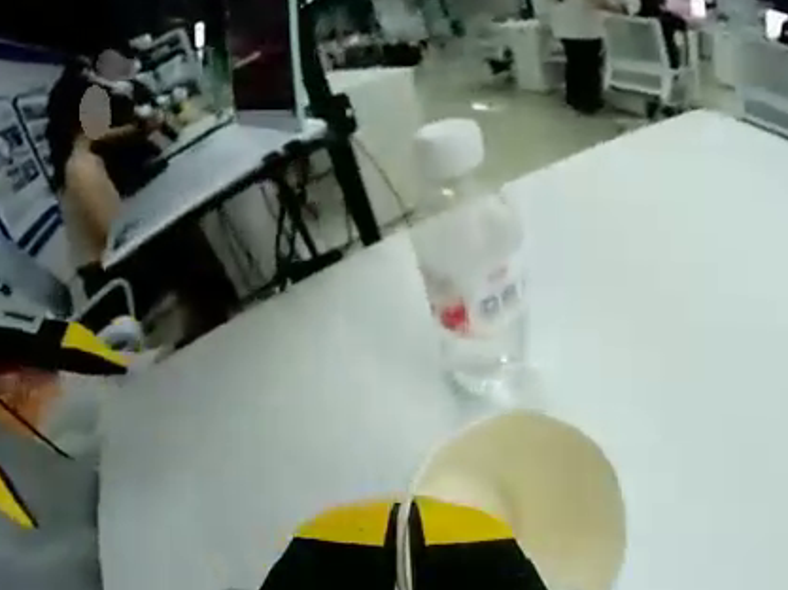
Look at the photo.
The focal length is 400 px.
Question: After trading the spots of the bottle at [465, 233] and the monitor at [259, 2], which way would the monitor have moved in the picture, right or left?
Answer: right

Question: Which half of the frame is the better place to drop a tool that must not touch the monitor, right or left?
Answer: right

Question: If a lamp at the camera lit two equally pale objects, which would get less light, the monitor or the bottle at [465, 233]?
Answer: the monitor

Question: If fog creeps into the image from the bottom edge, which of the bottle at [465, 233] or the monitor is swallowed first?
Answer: the bottle

